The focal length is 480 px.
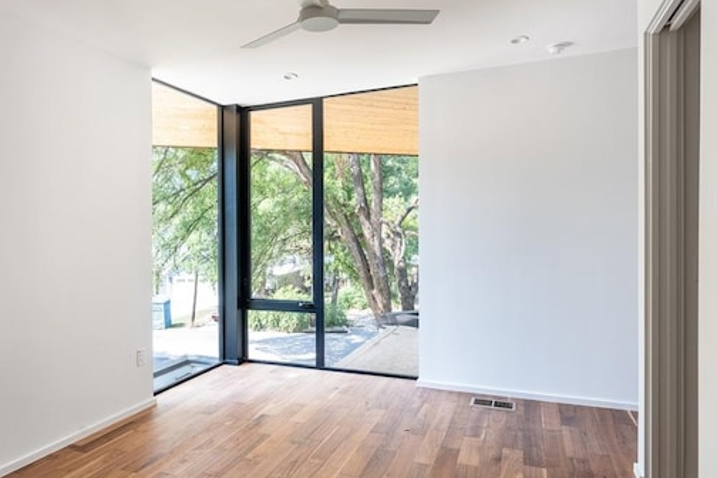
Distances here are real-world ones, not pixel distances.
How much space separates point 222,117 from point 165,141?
843 mm

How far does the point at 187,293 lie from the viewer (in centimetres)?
434

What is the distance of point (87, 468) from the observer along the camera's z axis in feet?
8.60

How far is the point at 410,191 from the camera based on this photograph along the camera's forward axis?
434cm

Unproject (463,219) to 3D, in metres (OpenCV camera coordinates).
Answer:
(0.84, -0.16, 3.92)

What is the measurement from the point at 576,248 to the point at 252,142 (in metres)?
3.14

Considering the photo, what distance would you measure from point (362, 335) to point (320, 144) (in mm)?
1868

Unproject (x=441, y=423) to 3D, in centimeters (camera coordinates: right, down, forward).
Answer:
(56, 126, 330)

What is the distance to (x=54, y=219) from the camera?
2.86 meters

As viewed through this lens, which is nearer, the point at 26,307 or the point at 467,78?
the point at 26,307

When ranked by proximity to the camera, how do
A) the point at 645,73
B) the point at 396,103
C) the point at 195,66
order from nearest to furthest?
the point at 645,73
the point at 195,66
the point at 396,103

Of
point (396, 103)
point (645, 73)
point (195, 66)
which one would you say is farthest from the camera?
point (396, 103)

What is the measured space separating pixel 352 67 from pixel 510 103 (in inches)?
49.5

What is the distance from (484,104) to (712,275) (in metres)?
2.65

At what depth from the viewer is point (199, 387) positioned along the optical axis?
13.2 ft

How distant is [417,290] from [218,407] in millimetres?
1943

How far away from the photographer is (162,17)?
270 cm

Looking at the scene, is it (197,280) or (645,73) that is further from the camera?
(197,280)

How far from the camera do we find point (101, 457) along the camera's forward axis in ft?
9.04

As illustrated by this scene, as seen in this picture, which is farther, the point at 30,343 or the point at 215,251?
the point at 215,251

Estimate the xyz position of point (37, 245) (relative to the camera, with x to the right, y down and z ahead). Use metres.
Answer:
(-1.92, 0.04, 2.74)

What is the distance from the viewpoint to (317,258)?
4594mm

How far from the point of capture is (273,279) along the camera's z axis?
188 inches
